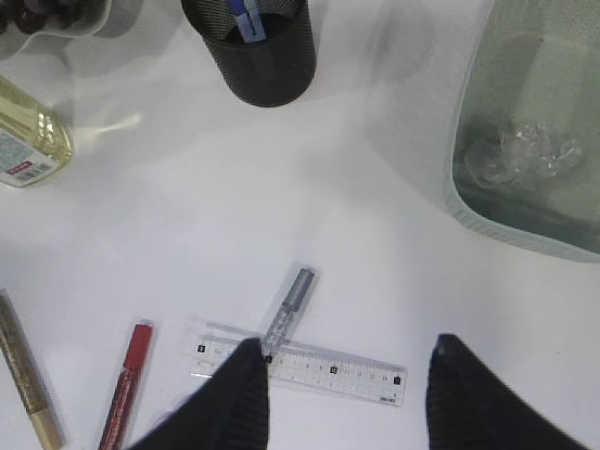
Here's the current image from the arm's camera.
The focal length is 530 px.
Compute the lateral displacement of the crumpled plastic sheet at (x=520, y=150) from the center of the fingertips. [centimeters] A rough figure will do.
14 centimeters right
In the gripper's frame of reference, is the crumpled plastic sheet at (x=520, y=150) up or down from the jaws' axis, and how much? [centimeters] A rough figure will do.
3 centimeters down
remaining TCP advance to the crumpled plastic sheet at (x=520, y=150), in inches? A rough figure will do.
12 inches
